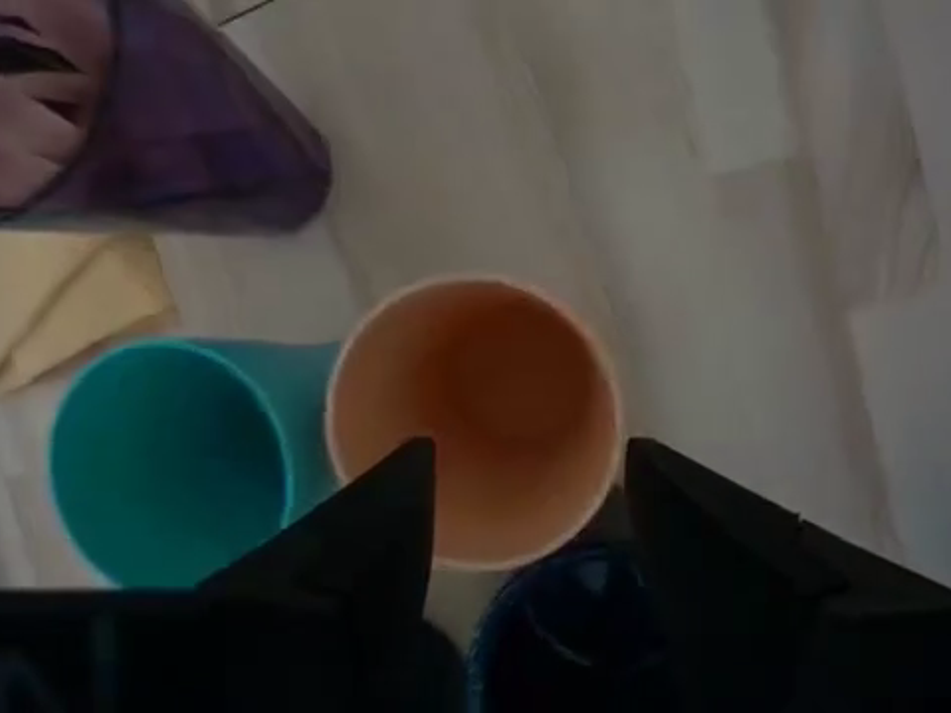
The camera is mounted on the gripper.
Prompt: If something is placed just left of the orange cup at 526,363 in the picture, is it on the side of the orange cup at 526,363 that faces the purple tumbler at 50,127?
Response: yes

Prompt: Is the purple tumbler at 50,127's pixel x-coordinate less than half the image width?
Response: yes

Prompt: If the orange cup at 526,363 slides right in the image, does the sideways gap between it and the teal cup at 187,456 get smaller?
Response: no

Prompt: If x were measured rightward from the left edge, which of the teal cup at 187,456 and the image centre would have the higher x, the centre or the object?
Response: the centre

